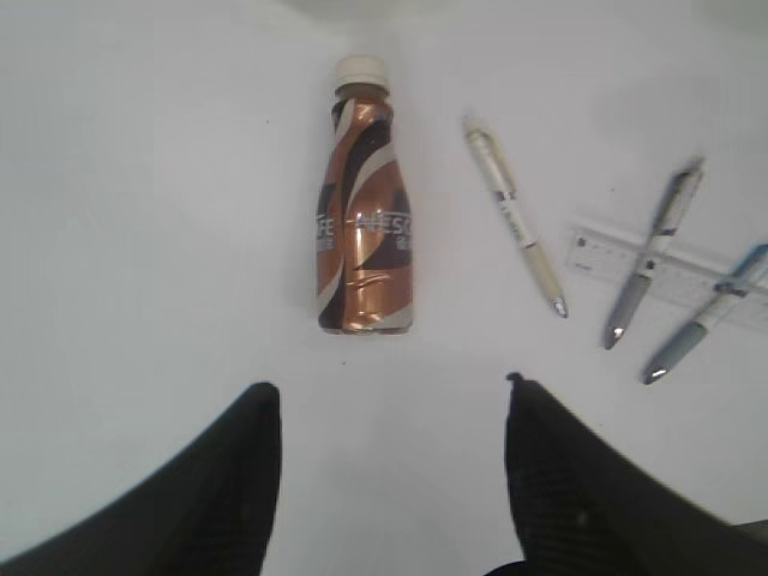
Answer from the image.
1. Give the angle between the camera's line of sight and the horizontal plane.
82°.
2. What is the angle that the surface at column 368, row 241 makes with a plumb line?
86°.
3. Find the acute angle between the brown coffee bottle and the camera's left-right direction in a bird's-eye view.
89°.
